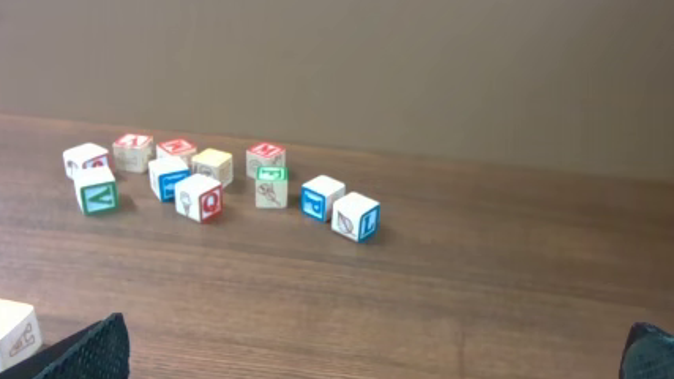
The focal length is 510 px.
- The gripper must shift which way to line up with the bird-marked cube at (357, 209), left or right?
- Left
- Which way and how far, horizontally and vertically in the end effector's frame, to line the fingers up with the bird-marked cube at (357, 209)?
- Left 0.018 metres, down 0.157 metres
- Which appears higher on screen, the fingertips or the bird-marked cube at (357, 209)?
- The bird-marked cube at (357, 209)
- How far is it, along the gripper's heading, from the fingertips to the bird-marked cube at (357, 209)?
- Around 0.322 metres
